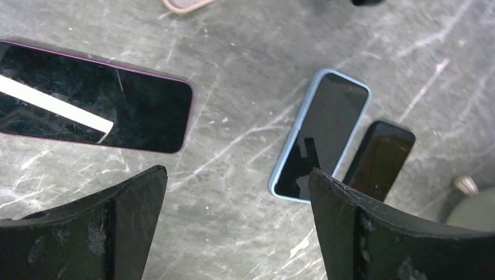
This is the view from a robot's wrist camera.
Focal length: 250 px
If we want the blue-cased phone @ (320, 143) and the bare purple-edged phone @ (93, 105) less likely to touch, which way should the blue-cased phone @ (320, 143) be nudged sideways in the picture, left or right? Right
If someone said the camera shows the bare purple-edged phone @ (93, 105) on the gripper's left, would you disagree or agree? Agree
